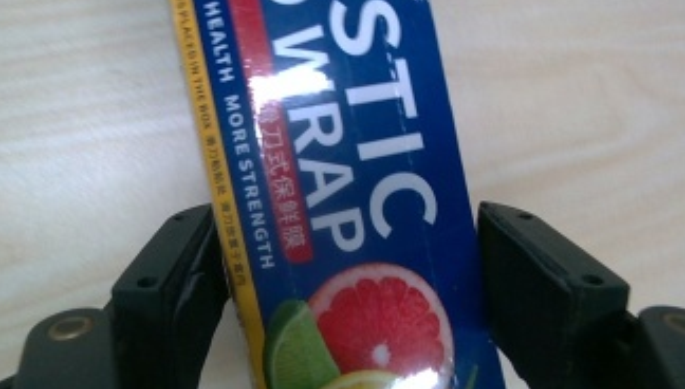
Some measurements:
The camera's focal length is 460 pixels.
Tell me which of the spot at <199, 155> and the box @ <354, 216> is more distant from the lens.
=> The spot at <199, 155>.
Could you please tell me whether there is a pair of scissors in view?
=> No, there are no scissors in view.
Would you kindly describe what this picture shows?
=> A black two-jawed gripper is positioned around a mostly blue printed package with fruit pictures on it, over a pale, wood-grained surface.
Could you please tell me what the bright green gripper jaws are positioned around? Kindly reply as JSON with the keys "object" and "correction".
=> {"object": "a box of plastic food wrap", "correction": "The gripper jaws are black, not bright green."}
